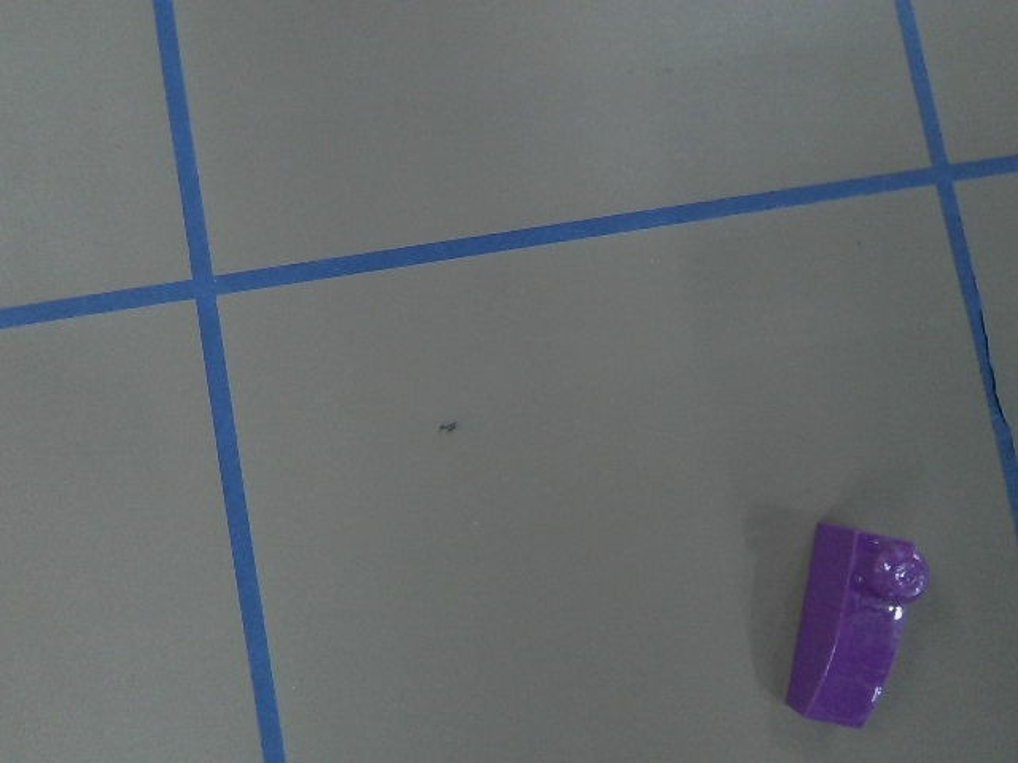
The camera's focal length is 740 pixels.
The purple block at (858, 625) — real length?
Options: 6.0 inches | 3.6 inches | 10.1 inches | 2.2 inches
3.6 inches
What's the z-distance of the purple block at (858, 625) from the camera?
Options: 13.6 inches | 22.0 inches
13.6 inches
